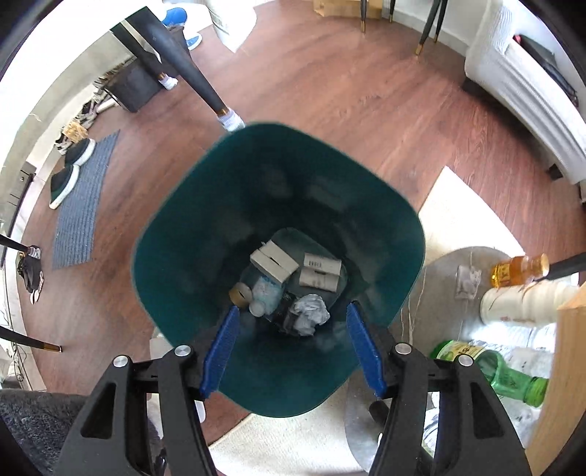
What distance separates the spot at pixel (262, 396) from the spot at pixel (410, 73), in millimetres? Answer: 1009
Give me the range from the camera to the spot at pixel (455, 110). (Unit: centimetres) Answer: 52.1
